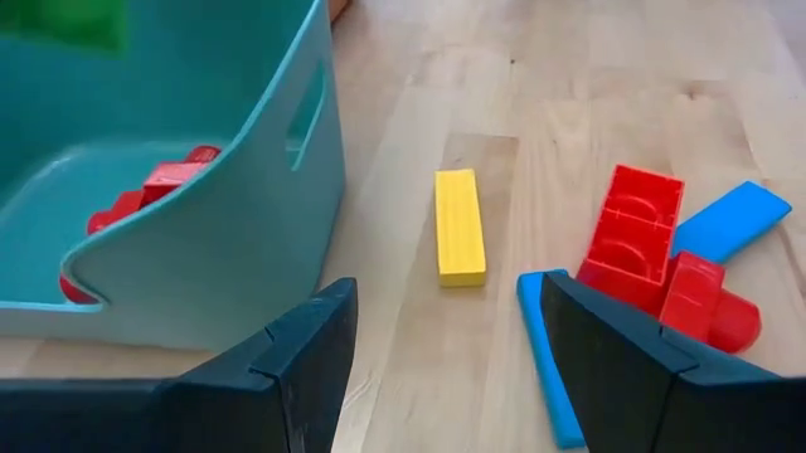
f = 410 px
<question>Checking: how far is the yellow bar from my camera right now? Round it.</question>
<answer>9in, roughly.</answer>
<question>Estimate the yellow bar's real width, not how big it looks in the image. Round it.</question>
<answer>Somewhere near 1in.</answer>
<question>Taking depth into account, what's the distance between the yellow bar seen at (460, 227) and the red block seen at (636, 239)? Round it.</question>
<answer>It's about 3in.</answer>
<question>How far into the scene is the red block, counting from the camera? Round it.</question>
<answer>Maybe 7in.</answer>
